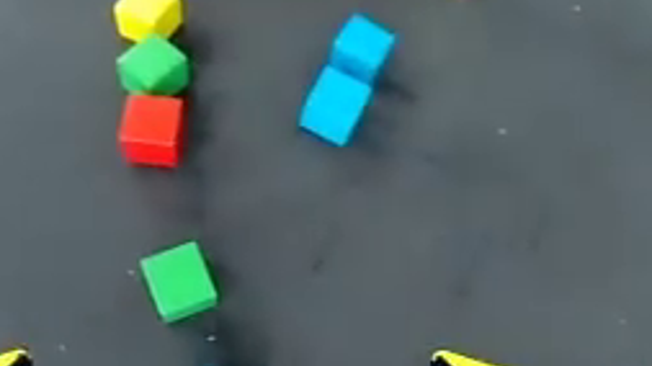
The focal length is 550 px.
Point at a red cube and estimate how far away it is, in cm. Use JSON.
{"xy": [150, 122], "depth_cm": 29.9}
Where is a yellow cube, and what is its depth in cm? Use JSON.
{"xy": [150, 9], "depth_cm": 33.1}
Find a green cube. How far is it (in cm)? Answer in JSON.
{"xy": [179, 279], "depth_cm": 26.4}
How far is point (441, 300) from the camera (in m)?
0.29
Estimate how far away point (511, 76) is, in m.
0.36
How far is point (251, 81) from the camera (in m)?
0.35
